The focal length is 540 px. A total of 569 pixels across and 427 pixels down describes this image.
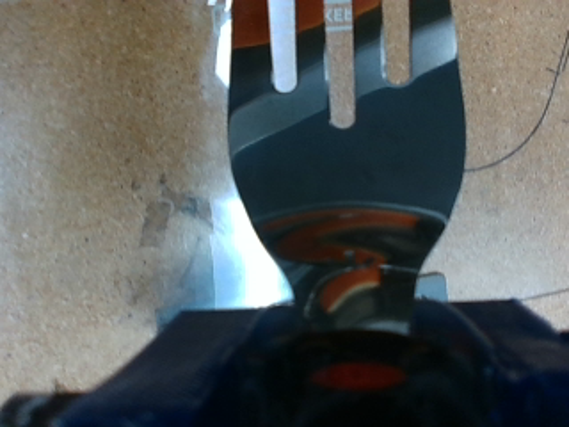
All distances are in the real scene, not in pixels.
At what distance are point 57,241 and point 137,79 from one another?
3.35 inches

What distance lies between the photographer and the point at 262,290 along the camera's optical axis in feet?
0.95

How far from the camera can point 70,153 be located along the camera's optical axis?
0.25m

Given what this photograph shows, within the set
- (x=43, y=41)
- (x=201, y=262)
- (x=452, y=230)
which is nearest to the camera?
(x=43, y=41)

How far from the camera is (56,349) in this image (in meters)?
0.26

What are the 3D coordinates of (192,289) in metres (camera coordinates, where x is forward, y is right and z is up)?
(0.278, -0.052, -0.039)

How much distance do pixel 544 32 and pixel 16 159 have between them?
11.38 inches

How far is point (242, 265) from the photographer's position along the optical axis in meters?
0.28

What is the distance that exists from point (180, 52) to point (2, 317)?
150 mm

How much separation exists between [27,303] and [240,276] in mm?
102

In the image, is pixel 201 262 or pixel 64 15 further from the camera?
pixel 201 262

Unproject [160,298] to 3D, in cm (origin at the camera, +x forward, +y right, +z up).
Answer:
(27.5, -6.7, -4.3)

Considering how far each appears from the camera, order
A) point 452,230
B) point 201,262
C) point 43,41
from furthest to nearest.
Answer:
1. point 452,230
2. point 201,262
3. point 43,41

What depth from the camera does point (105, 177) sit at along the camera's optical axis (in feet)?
0.85

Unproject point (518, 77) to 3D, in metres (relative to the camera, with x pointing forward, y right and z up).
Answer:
(0.314, 0.129, 0.077)

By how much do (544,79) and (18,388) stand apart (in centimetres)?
32.7

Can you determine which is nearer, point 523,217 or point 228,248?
point 228,248

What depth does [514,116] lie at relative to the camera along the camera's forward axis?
31.6 cm

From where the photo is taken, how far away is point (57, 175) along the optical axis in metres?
0.25

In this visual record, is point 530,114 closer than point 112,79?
No

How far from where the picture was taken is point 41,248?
0.841 ft

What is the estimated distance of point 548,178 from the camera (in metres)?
0.33
